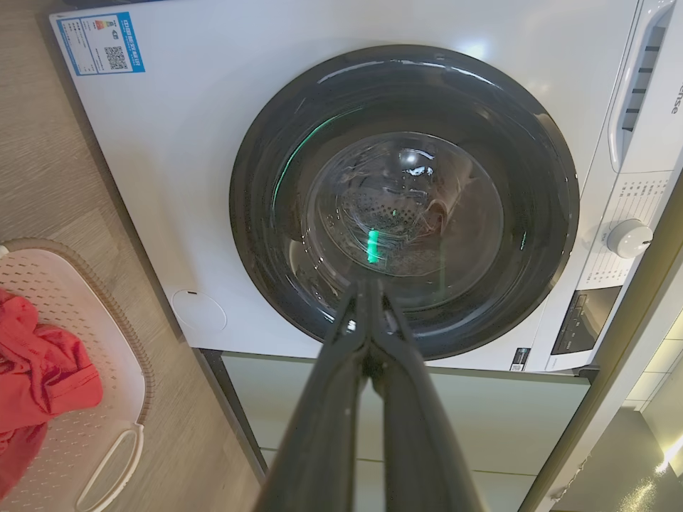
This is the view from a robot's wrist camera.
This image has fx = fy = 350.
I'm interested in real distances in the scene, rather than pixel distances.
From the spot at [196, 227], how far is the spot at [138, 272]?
18.2 cm.
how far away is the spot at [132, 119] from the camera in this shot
50.2 cm.
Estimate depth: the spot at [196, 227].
58.5 cm.
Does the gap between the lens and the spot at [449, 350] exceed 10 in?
Yes.
